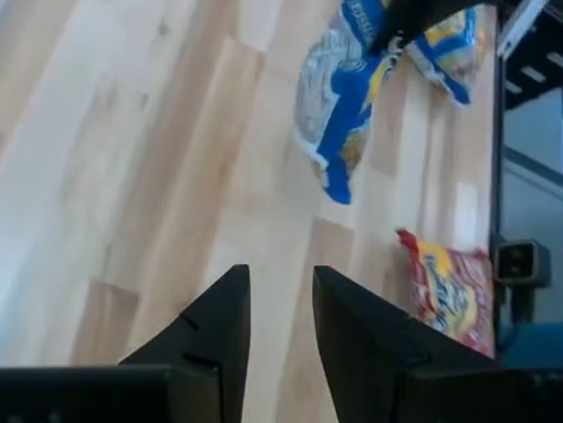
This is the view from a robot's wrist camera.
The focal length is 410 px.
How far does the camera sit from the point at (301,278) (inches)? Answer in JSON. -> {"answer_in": 14.7}
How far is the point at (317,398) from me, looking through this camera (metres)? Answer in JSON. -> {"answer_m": 0.351}
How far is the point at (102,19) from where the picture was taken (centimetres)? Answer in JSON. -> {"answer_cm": 34.8}
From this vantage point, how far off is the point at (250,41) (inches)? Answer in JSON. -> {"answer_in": 16.4}
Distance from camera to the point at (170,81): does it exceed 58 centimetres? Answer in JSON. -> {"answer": false}
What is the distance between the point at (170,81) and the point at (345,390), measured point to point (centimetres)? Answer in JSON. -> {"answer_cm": 33.9}
